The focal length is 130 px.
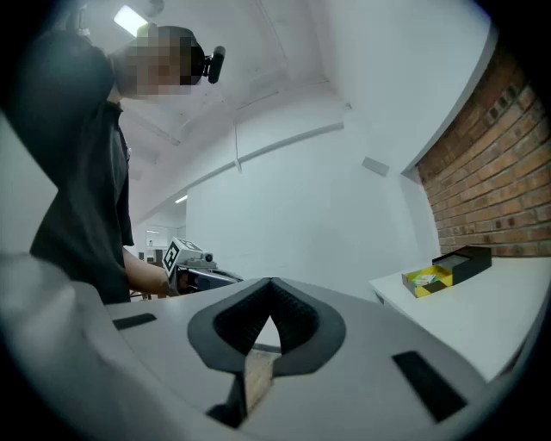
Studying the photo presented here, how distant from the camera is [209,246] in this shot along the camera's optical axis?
4.842 feet

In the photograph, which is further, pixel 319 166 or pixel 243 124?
pixel 243 124

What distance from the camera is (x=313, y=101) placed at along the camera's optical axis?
125.5 cm

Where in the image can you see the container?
(426, 280)

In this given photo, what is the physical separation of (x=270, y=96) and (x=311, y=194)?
5.507 feet

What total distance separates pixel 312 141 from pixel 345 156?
38.3 centimetres

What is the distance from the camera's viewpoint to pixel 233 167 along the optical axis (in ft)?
5.058

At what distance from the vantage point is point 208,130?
1.898 m

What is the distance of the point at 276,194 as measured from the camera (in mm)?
1260

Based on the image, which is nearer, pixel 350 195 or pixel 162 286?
pixel 162 286

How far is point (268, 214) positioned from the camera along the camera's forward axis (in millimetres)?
1260

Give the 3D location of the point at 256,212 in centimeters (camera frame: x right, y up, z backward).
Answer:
(-17.1, 4.7, -130.7)

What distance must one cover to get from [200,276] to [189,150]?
2653 mm

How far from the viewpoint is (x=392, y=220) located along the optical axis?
2.746 ft

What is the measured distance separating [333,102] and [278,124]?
2.391ft

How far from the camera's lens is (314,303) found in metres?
0.066

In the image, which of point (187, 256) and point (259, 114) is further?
point (259, 114)

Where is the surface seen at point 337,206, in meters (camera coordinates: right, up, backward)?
(0.543, 0.091, -1.036)
